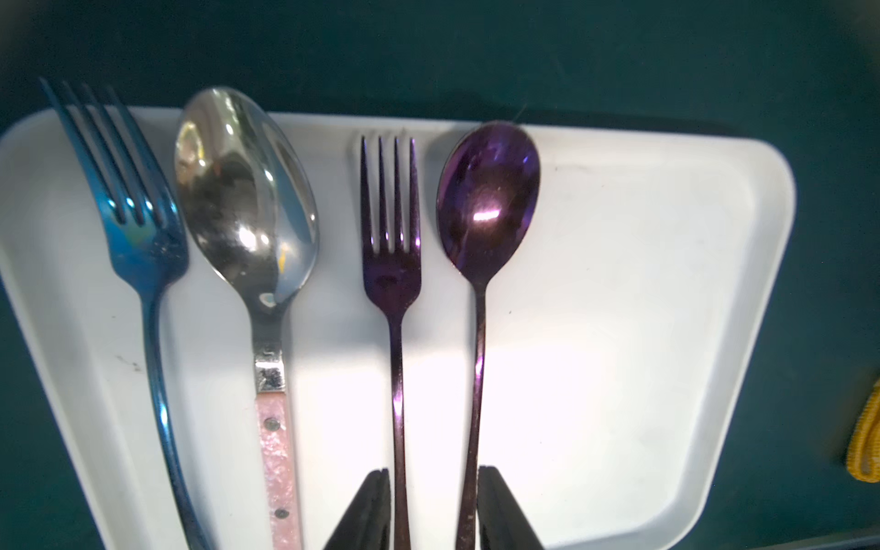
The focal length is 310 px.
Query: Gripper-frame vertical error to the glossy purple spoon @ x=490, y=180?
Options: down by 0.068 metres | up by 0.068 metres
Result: up by 0.068 metres
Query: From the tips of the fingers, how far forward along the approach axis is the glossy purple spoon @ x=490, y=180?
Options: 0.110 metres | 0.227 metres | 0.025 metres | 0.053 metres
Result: 0.053 metres
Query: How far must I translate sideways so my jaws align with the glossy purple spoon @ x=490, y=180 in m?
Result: right by 0.020 metres
